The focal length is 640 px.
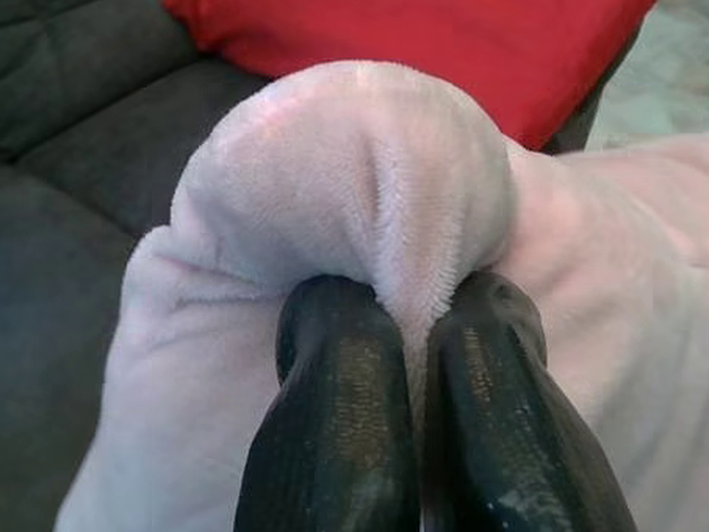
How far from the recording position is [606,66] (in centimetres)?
76.7

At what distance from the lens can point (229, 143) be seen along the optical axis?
3.64 inches

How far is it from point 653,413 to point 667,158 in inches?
4.62

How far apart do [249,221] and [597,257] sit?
0.223ft

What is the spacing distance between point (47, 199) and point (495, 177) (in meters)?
0.750

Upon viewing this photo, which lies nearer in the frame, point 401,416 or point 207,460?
point 401,416

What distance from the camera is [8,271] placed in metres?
0.608

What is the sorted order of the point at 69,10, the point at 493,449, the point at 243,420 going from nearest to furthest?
the point at 493,449 → the point at 243,420 → the point at 69,10

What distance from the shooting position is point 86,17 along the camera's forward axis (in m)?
0.828

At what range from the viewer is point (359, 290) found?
0.284ft

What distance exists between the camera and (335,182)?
8.6cm

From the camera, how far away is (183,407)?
11.2 centimetres

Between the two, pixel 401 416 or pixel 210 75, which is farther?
pixel 210 75

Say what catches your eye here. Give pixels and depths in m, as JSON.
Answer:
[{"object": "pink pillow", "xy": [352, 180], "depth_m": 0.085}]

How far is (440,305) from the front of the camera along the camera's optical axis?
0.271 feet

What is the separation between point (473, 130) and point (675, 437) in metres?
0.080

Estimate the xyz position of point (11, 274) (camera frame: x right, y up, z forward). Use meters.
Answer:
(-0.329, -0.008, 0.604)

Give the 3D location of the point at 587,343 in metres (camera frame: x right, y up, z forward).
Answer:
(0.042, -0.014, 0.114)
